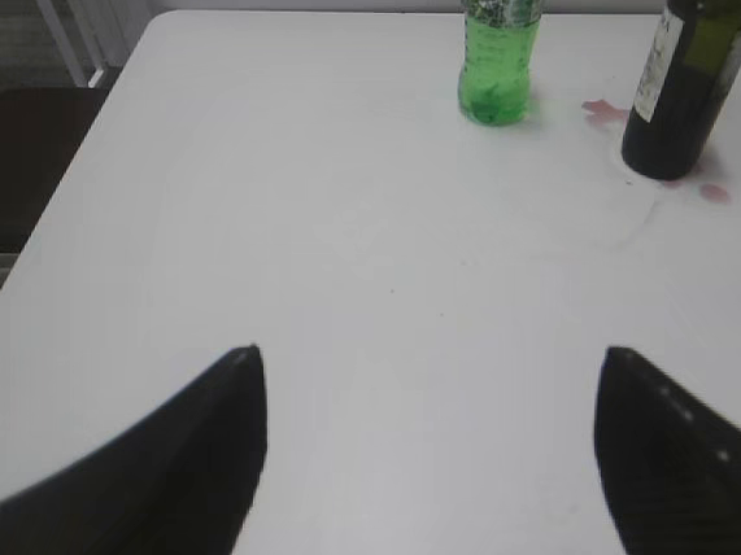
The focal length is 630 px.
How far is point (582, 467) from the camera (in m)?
0.37
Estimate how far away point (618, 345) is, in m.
0.42
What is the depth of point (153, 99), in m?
0.61
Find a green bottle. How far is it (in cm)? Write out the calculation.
Position in the image: (496, 30)
Edge pixels: (464, 21), (538, 31)
Span in the image = √((538 − 464)² + (31 − 21)²) = 75 px
Actual span ≈ 6.1 cm
Distance from the camera = focal length × actual span ÷ span in the image = 630 × 6.1 ÷ 75 = 51.2 cm
